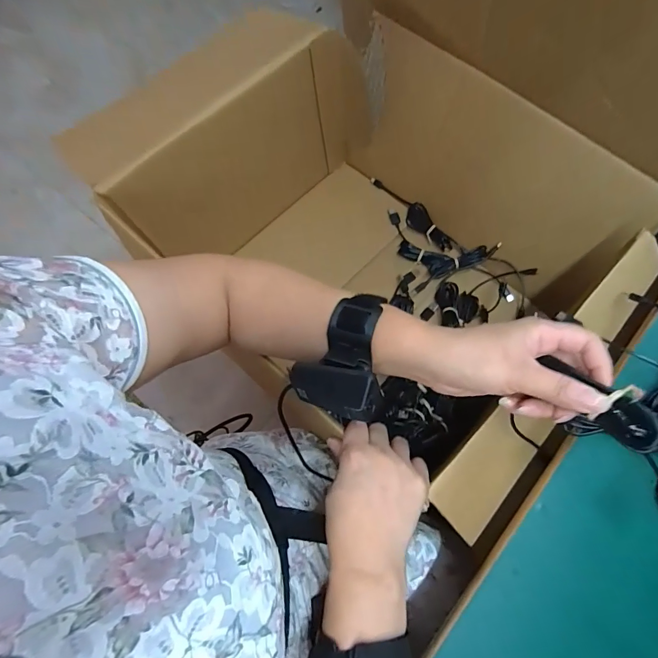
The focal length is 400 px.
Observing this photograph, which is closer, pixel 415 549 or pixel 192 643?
pixel 192 643

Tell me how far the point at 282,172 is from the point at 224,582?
0.539 metres

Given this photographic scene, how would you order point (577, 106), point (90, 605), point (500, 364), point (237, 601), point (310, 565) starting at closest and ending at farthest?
point (90, 605) → point (237, 601) → point (500, 364) → point (310, 565) → point (577, 106)

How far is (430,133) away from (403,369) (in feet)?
1.577

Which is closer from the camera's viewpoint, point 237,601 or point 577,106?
point 237,601

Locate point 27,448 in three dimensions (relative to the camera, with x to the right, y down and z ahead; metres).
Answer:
(-0.104, 0.042, 0.149)

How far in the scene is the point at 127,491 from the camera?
166mm

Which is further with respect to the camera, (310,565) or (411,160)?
(411,160)

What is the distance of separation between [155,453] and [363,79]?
2.035 ft

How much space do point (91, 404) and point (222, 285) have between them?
0.483 feet

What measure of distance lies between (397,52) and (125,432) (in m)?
0.616

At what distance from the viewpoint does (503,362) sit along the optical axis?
0.247 m

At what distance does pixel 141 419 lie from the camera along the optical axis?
0.647 ft

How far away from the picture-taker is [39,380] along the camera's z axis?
6.72 inches

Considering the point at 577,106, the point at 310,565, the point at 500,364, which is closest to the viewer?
the point at 500,364

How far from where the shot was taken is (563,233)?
0.532 meters

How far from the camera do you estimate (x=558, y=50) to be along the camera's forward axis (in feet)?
1.472

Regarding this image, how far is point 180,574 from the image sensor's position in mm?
167

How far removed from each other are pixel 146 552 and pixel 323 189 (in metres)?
0.683

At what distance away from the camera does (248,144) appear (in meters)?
0.538

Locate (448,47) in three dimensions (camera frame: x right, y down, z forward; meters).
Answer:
(0.162, -0.373, 0.527)

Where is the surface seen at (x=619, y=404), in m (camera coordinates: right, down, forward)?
(0.186, 0.048, 0.233)

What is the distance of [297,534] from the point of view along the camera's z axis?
1.088 feet
